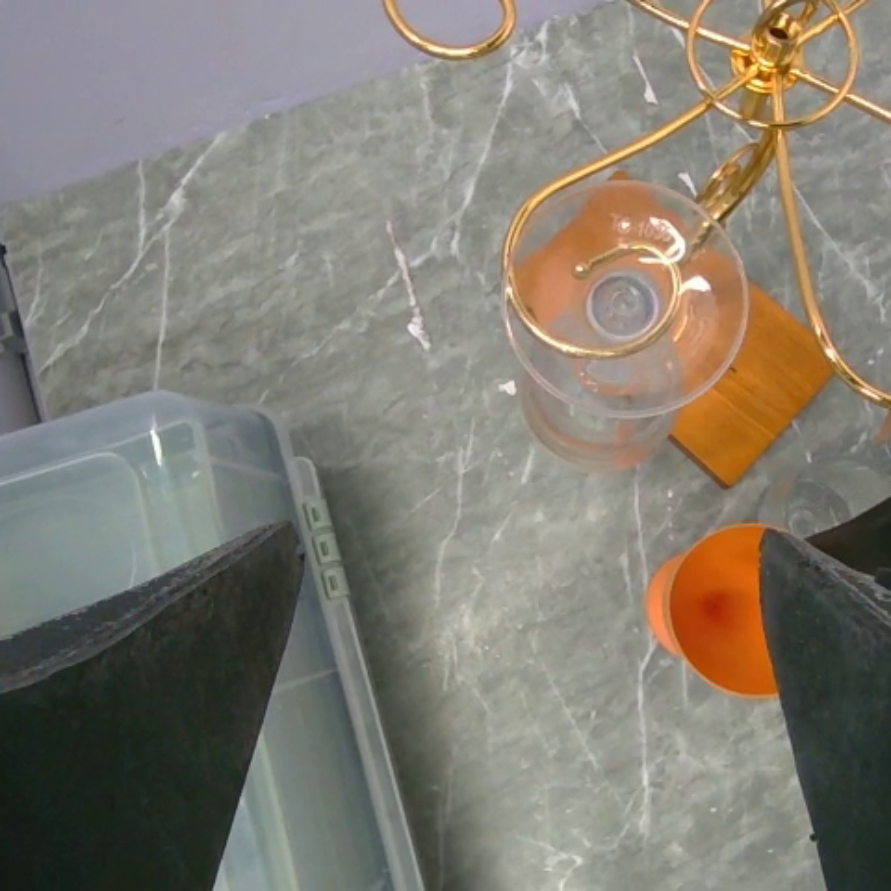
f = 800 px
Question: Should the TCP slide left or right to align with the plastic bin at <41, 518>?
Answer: Left, no doubt.

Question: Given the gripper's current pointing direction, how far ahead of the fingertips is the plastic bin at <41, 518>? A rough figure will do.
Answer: I'd say 12 centimeters.

